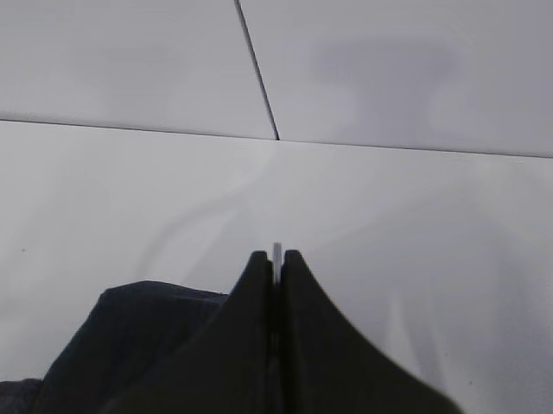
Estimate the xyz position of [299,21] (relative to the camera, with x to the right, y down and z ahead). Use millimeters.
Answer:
(15, -120, 300)

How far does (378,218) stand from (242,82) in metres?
0.168

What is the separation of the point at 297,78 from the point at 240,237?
0.147 metres

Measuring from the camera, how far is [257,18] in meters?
0.304

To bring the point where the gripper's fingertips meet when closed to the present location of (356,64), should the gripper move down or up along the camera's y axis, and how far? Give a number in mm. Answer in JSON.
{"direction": "up", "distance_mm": 123}

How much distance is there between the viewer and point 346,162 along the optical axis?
0.403 m

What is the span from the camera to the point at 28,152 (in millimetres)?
491

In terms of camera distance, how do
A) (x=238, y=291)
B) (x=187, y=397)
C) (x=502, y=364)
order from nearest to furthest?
1. (x=187, y=397)
2. (x=238, y=291)
3. (x=502, y=364)

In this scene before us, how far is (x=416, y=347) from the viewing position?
11.93 inches

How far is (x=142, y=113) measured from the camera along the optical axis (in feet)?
1.479

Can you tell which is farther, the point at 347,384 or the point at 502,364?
the point at 502,364

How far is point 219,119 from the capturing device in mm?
431

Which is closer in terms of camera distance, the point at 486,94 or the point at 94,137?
the point at 486,94

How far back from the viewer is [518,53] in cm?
28.8

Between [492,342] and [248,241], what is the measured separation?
0.202 metres

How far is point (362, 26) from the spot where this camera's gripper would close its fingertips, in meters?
0.228

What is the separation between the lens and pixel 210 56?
351 mm

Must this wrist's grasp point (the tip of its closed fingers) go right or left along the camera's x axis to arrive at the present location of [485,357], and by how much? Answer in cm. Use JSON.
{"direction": "right", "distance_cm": 14.1}

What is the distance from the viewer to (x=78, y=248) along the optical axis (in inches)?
16.14

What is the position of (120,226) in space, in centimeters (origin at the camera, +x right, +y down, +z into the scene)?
(-15.3, 3.4, 41.4)

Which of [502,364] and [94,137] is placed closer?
[502,364]

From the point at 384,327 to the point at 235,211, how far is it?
167mm

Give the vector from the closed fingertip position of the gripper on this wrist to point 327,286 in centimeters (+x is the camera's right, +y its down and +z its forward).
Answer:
(4.1, 5.2, 22.1)

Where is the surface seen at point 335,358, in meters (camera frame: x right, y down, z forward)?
(0.009, 0.027, 0.070)

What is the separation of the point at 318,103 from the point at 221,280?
0.579ft

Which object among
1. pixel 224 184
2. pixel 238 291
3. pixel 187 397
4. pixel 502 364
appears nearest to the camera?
pixel 187 397

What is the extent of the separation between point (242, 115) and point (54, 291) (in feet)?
0.786
